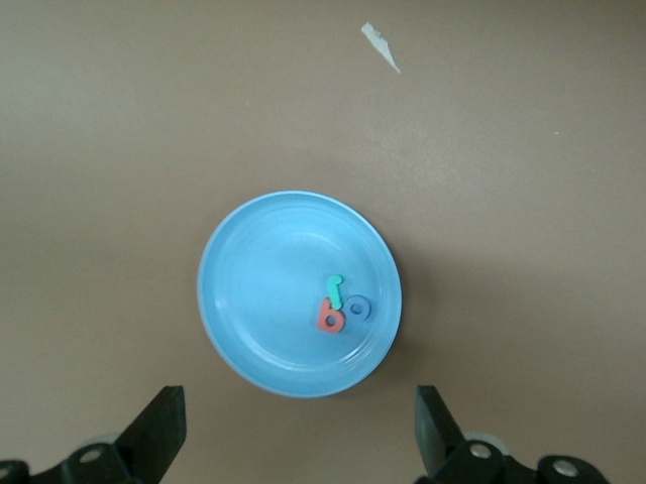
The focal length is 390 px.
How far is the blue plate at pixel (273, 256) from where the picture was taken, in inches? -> approximately 15.2 in
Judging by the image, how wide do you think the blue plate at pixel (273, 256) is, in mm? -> approximately 197 mm
